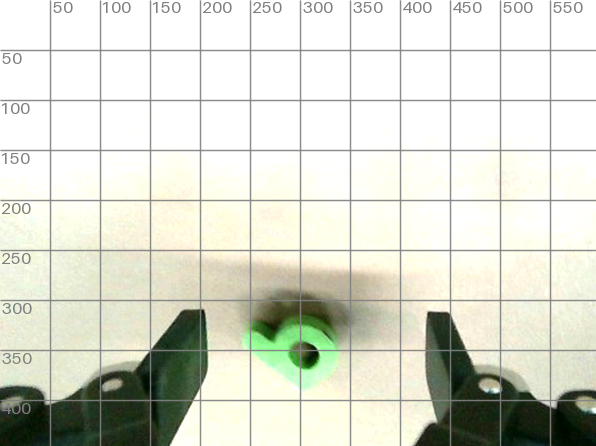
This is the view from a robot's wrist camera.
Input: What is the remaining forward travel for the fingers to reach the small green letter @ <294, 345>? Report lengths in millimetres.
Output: 13 millimetres
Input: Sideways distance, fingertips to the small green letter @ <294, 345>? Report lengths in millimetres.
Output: Left: 8 millimetres
